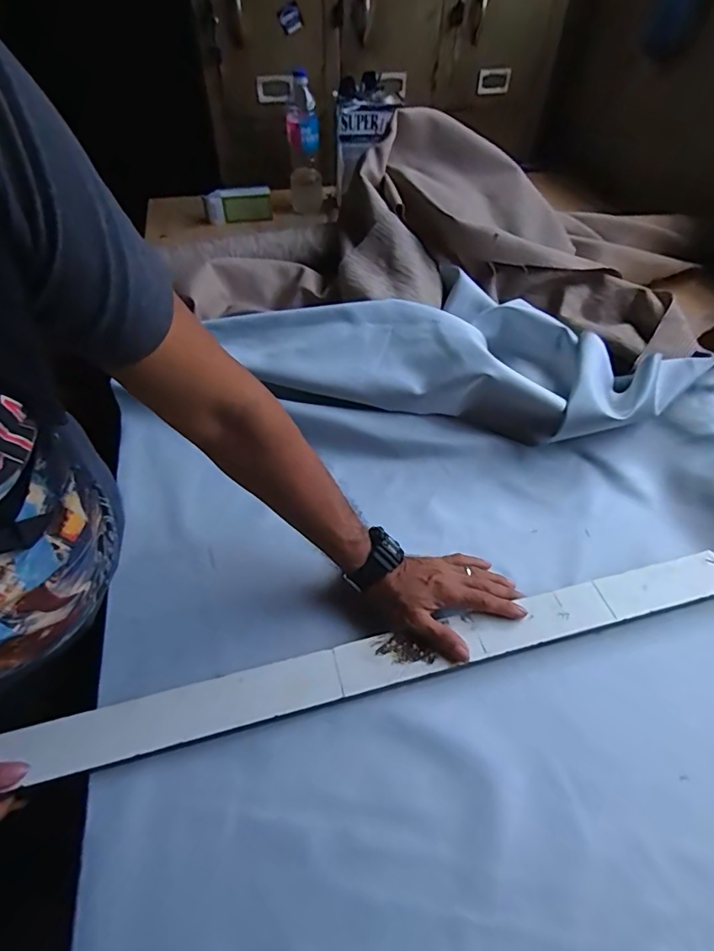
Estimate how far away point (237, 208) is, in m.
1.129
